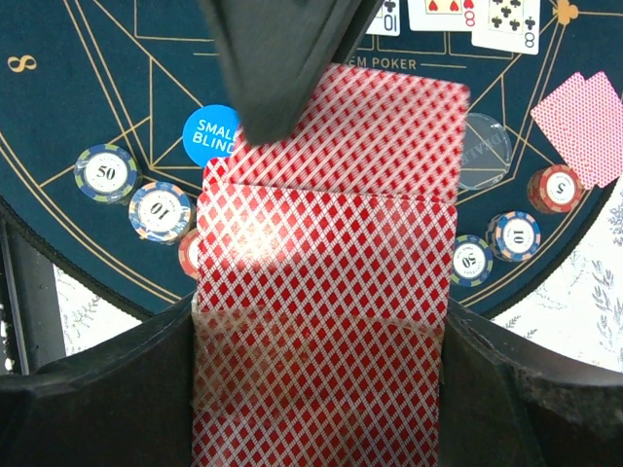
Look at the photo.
How far is pixel (400, 196) from me, looking through this camera in cm? 10.9
Measure pixel (587, 23) to pixel (562, 271), straight line. Use cm. 22.4
Judging by depth only, is pixel (510, 99) nearer to the viewer than pixel (10, 391)? nope
Depth reading at pixel (562, 271) in cm? 36.3
Between pixel (400, 196) and pixel (10, 391), what's the distance in cm? 9.2
Is the camera closer to pixel (24, 43) than to pixel (587, 23)? yep
Estimate, in the real 3D scene, the distance from pixel (24, 43) to pixel (248, 321). Use cm. 30.9
How far off is pixel (248, 321) from whoever took this picture in cm? 10.4
